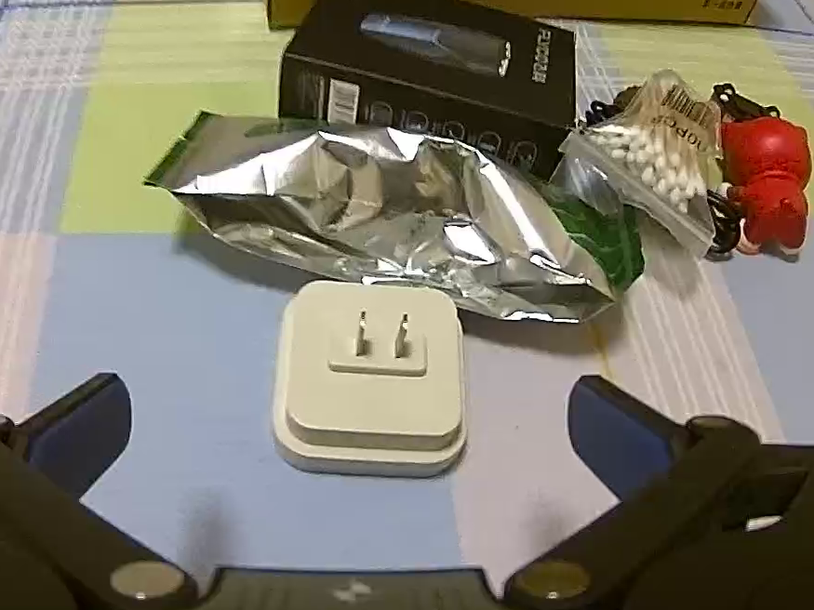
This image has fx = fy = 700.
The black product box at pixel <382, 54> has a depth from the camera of 29.5 centimeters.
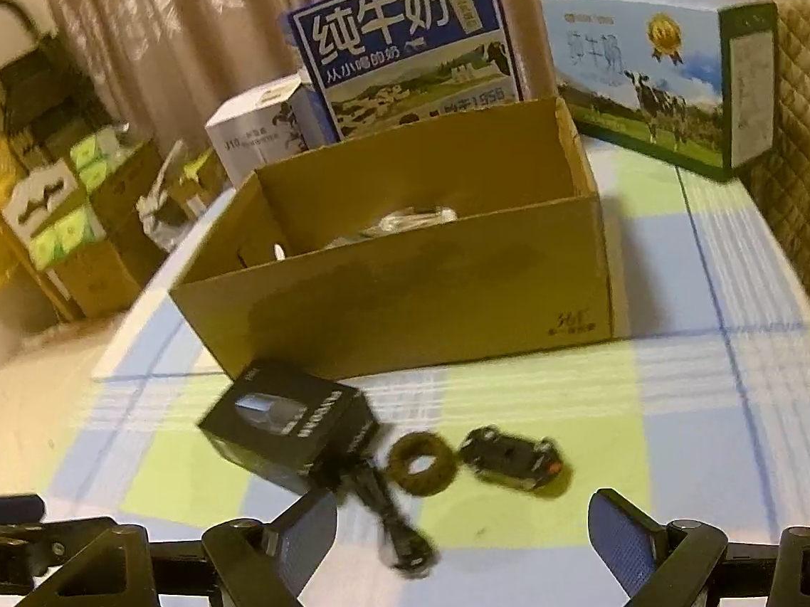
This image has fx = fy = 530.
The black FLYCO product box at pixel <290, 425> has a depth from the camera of 36.2 centimeters.
